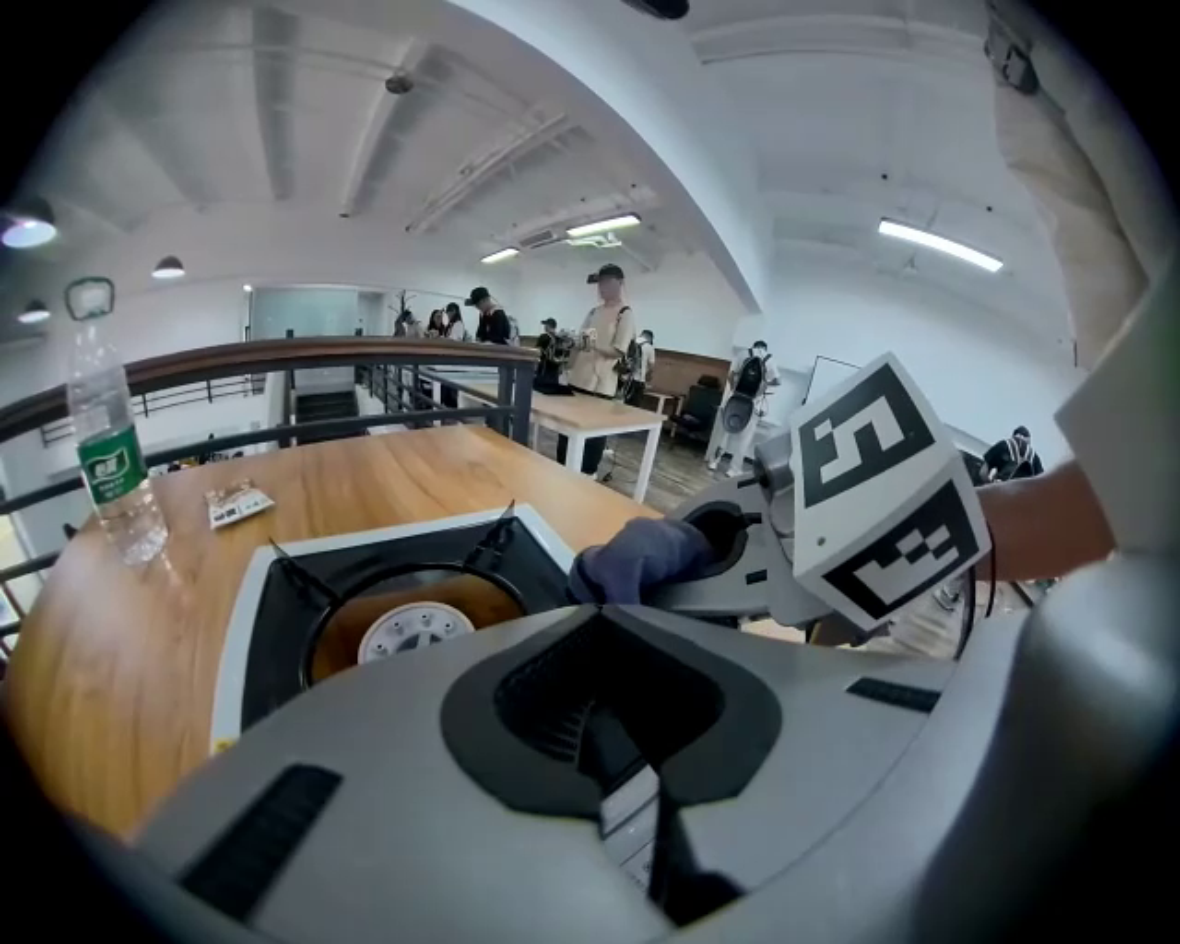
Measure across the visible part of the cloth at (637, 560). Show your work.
True size ≈ 9.3 cm
Endpoints: (569, 592), (700, 531)
Size in the image = √((700 - 569)² + (592 - 531)²) = 145 px
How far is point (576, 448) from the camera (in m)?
1.153
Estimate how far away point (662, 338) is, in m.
4.132
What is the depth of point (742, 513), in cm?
15.0
